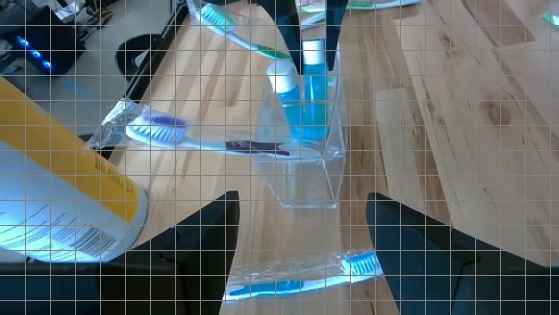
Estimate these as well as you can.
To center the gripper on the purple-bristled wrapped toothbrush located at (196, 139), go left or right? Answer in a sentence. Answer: With the gripper as reference, the purple-bristled wrapped toothbrush located at (196, 139) sits to the left.
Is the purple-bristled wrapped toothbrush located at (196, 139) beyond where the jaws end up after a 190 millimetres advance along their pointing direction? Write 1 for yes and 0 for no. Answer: 0
